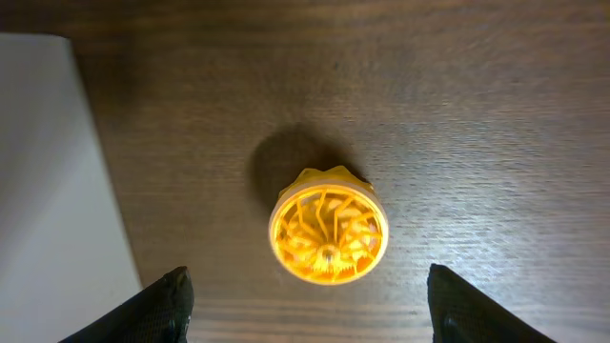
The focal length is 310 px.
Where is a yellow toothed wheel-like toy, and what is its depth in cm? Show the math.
Position in the image: (329, 219)
Edges: (270, 230), (387, 222)
Apparent size = sqrt((387 - 270)**2 + (230 - 222)**2) = 117 px
Physical size ~ 5.0 cm
Distance from the camera = focal length * physical size / apparent size = 310 * 5.0 / 117 = 13.2 cm
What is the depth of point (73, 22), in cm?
12.9
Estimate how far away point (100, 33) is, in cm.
13.0
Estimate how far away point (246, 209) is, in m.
0.16
